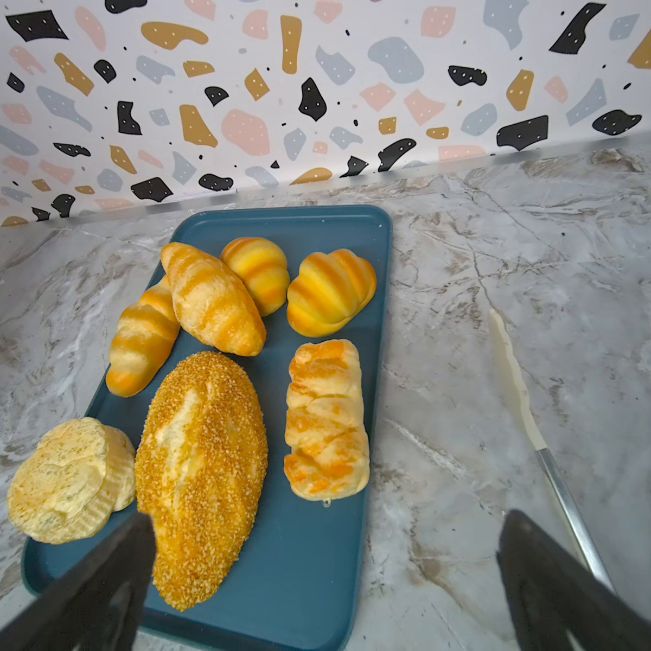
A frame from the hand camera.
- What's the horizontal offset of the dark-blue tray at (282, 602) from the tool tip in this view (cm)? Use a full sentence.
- Measured left/right from the fingertips, the dark-blue tray at (282, 602) sits 2.8 cm to the left.
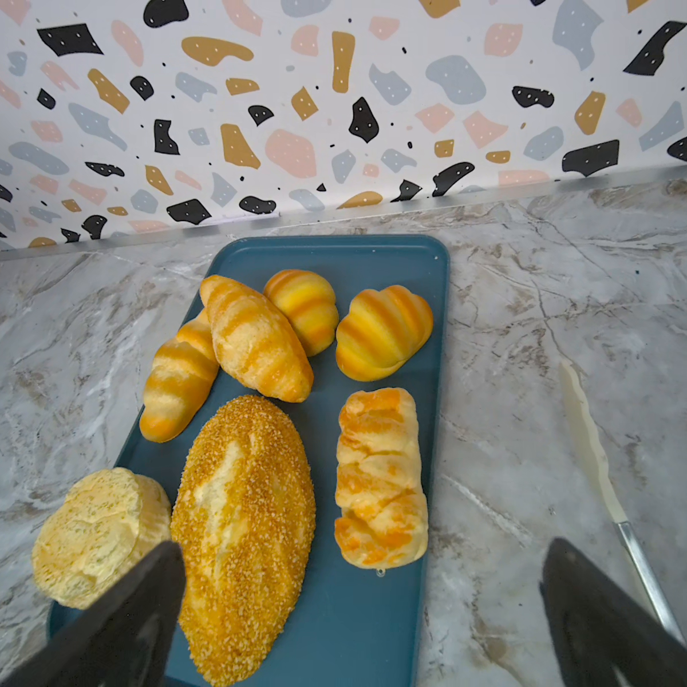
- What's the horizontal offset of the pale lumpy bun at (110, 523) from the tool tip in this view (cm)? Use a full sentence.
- Measured left/right from the fingertips, the pale lumpy bun at (110, 523) sits 17.0 cm to the left.
